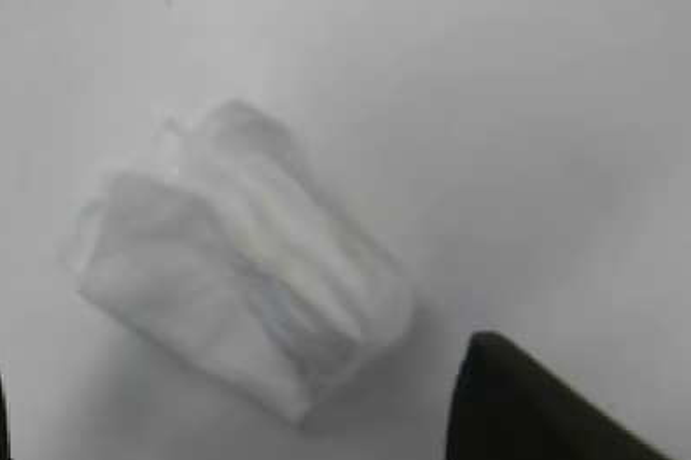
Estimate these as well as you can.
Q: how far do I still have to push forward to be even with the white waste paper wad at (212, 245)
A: 2.3 in.
